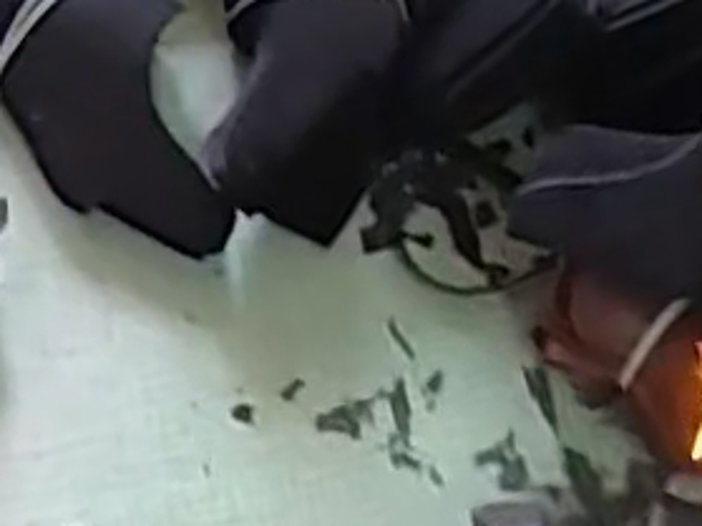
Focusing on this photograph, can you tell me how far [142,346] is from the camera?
0.476m

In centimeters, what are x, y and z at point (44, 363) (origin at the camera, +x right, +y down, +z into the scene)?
(-10.1, 3.3, 47.2)

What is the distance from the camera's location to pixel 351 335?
48.3cm

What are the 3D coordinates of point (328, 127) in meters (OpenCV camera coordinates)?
(-0.008, -0.045, 0.470)

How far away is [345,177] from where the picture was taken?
492 millimetres

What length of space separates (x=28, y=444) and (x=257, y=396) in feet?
0.247

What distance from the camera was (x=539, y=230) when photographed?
1.483 feet

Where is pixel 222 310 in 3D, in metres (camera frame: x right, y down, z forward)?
(-0.044, 0.016, 0.486)

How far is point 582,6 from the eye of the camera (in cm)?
46.7

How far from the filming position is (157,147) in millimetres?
488

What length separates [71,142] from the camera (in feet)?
1.609

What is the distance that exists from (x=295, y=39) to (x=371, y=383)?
0.384 feet

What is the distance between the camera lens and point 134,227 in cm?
49.1

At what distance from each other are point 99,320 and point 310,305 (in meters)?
0.072

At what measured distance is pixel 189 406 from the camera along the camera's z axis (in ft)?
1.531

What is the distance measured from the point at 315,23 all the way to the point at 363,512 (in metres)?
0.161

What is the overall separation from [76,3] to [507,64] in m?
0.154

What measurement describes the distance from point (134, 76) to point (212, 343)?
99 mm
